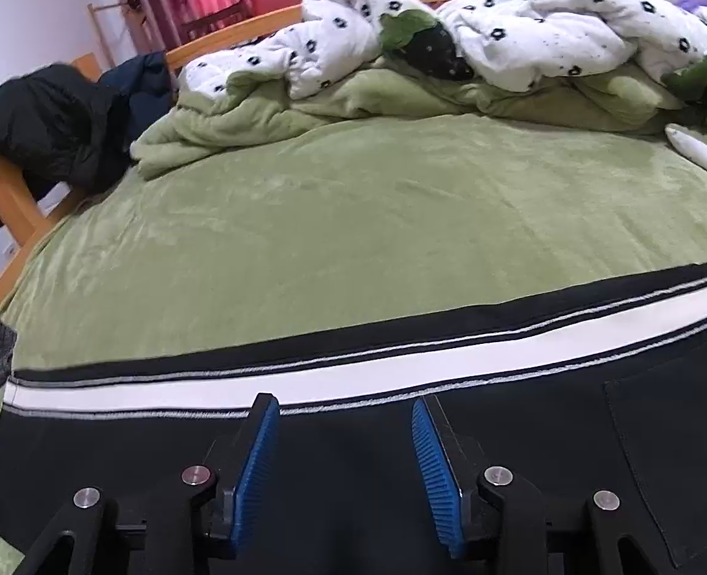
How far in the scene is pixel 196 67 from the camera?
2.621 ft

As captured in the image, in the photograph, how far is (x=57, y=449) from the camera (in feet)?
0.899

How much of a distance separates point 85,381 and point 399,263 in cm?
36.7

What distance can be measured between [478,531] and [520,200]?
422 millimetres

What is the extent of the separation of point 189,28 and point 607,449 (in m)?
2.634

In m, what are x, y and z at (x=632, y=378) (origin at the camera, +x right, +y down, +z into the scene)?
(0.202, 0.062, 0.209)

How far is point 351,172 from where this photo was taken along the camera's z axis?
53.5 cm

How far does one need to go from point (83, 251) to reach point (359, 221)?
56.9cm

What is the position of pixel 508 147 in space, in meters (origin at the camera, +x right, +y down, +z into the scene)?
(0.237, -0.217, 0.514)

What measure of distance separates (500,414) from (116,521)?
0.228m

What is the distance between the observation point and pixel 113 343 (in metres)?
0.386

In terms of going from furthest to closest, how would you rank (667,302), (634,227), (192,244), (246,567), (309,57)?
1. (309,57)
2. (192,244)
3. (634,227)
4. (667,302)
5. (246,567)

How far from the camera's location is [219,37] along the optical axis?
816mm

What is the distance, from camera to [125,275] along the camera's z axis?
0.492 meters

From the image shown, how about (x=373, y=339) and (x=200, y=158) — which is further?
(x=200, y=158)

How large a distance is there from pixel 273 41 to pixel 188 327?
0.591 m

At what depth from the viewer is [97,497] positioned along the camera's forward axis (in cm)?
6.0

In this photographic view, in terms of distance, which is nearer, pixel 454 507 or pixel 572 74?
pixel 454 507

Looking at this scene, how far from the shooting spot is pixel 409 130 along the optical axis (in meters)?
0.609

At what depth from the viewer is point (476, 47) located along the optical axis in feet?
1.708

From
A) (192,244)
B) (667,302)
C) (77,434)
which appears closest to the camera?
(667,302)

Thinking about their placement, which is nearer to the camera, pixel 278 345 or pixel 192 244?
pixel 278 345

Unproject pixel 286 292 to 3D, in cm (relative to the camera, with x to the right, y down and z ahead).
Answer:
(-6.9, 0.5, 38.0)
